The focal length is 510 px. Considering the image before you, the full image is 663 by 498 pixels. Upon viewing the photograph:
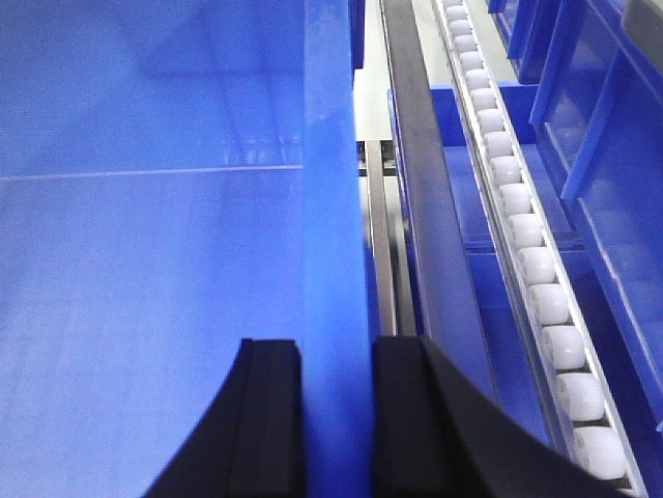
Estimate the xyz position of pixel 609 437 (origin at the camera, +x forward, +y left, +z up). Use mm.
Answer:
(313, -173, -124)

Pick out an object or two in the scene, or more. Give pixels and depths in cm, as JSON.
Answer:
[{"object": "white roller track", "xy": [517, 228], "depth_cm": 42.7}]

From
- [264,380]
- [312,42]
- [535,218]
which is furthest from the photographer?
[535,218]

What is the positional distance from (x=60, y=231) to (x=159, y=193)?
64 millimetres

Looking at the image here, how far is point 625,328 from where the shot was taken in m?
0.35

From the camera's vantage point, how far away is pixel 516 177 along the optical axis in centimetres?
46.3

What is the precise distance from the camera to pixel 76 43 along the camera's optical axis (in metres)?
0.25

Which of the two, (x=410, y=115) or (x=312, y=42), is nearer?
(x=312, y=42)

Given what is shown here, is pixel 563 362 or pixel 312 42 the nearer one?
pixel 312 42

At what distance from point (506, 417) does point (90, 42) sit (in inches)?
10.07

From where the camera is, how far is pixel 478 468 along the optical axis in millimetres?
66

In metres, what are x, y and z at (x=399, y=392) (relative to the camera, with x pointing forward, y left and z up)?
(0.092, -0.013, -0.028)

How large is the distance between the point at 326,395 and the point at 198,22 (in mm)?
210

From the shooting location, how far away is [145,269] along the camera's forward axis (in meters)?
0.30

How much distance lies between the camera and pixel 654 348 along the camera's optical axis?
299mm

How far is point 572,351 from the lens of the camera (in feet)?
1.15

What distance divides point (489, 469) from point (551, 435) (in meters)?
0.30

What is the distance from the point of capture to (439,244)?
1.191ft
